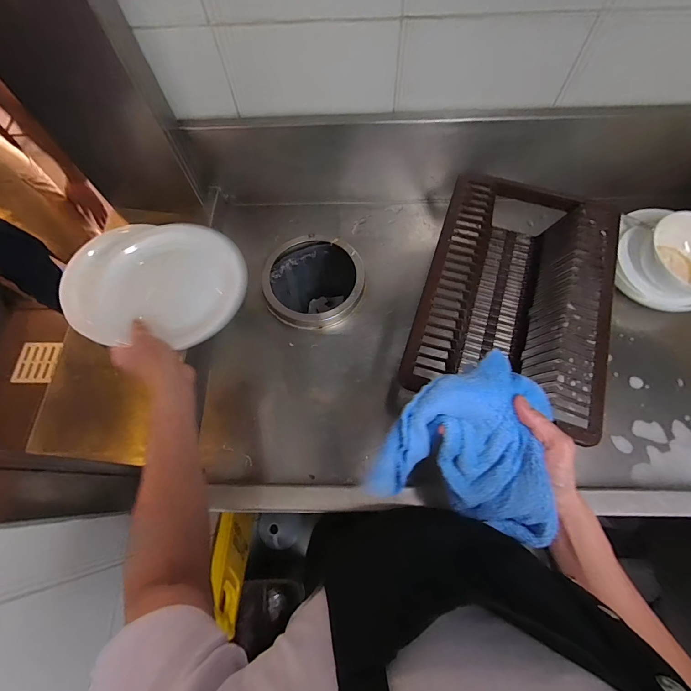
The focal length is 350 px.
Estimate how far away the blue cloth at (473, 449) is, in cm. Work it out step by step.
Edges: (498, 350), (499, 531)
Physical size ≈ 22.2 cm
Size in the image = sqrt((499 - 498)^2 + (531 - 350)^2) = 181 px
Distance = focal length * physical size / size in the image = 350 * 22.2 / 181 = 42.9 cm
